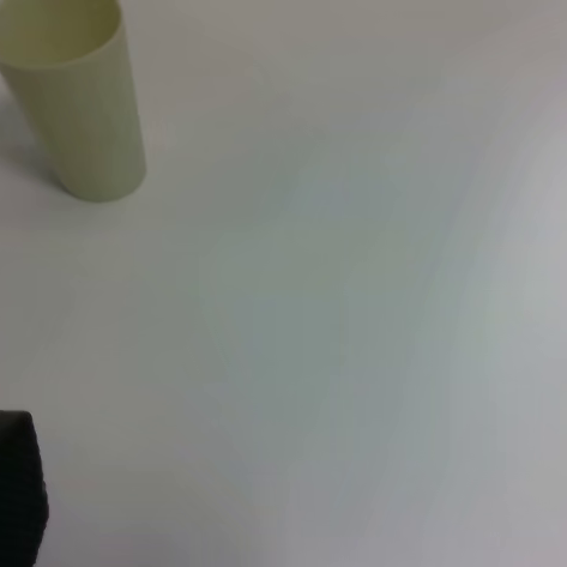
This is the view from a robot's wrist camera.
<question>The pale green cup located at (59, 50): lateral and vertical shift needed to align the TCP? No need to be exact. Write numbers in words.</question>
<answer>left by one hundred fifty-one millimetres and up by thirty-six millimetres</answer>
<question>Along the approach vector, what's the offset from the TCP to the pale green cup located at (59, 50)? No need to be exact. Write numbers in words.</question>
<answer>three hundred fifty-six millimetres</answer>
